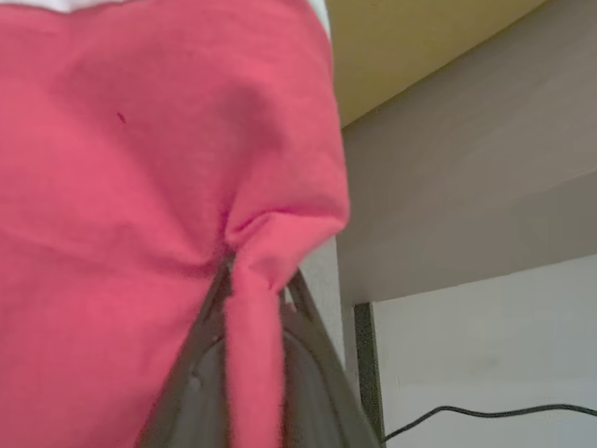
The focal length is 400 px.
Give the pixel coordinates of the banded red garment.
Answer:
(18, 181)

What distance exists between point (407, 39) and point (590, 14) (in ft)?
0.539

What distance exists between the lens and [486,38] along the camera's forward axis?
0.455m

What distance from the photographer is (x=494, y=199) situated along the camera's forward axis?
43.2 cm

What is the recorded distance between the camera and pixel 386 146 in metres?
0.538

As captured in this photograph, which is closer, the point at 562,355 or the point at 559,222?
the point at 559,222

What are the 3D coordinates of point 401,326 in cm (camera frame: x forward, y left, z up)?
(72.5, -18.0, -18.2)

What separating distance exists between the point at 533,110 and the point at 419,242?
183 mm

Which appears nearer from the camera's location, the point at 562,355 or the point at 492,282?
the point at 562,355

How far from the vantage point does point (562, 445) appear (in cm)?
51.8

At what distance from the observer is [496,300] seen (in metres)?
0.641

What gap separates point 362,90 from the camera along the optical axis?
50.9cm

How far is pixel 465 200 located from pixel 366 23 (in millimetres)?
214

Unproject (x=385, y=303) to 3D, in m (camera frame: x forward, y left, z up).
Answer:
(0.756, -0.158, -0.148)

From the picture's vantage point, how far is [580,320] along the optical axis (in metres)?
0.554

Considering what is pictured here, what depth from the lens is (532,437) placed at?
1.782 ft

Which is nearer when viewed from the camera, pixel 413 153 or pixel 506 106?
pixel 506 106

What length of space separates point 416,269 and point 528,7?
0.341 meters
